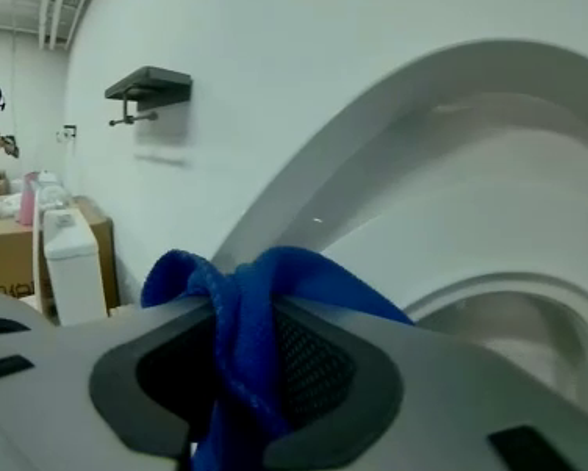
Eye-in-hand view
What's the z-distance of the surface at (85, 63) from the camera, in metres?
1.020 m
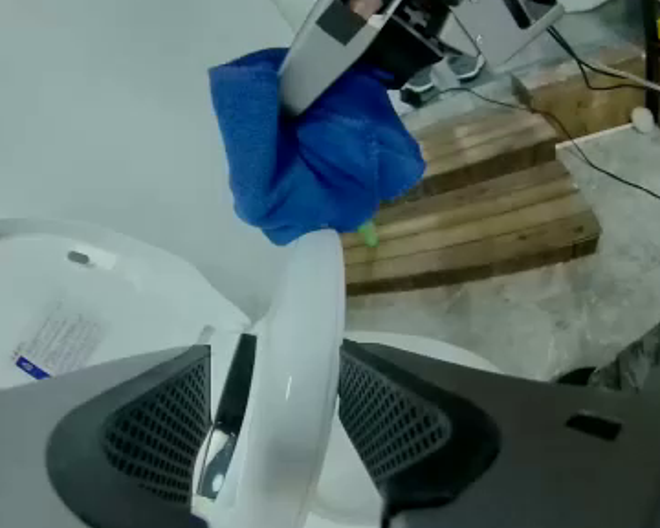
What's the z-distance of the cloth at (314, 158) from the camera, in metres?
0.162 m
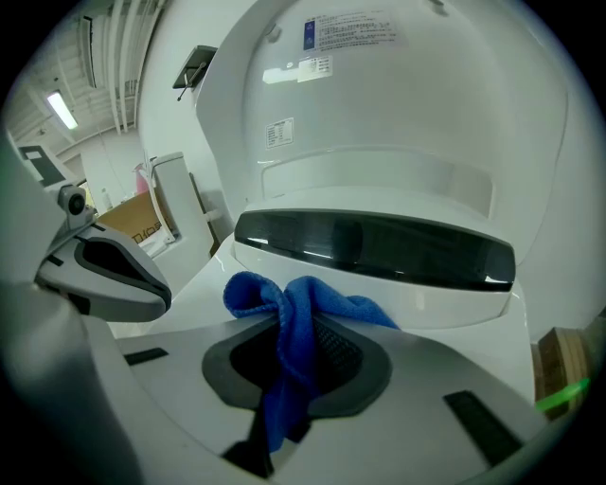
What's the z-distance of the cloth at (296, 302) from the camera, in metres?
0.098 m
